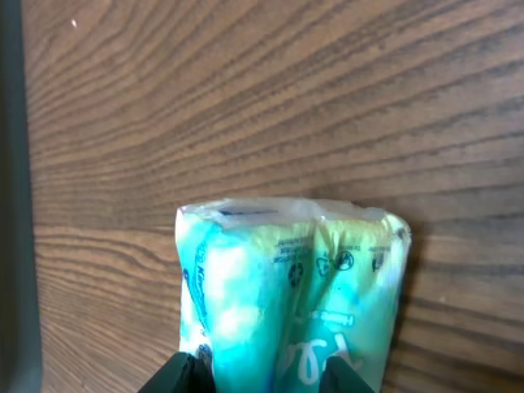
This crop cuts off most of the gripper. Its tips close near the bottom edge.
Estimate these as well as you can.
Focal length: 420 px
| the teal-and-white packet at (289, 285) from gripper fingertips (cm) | 3 |
